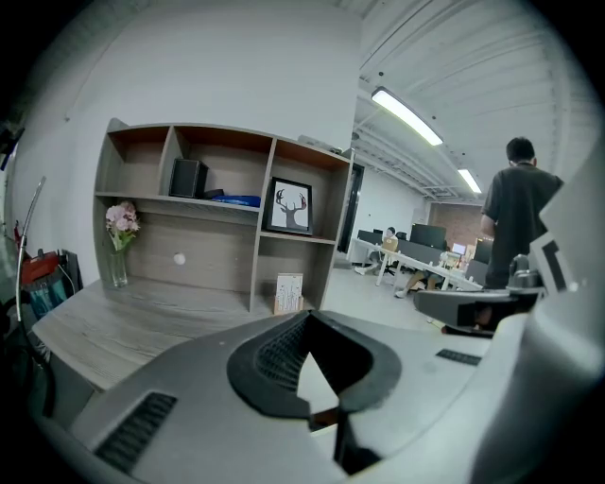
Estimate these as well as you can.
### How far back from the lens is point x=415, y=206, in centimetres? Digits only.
389.6

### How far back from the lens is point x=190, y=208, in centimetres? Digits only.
41.1

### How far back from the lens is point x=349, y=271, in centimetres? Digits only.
314.1

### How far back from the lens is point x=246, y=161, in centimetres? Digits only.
44.9

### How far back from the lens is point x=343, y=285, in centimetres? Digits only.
237.4

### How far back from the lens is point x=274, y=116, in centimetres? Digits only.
43.6

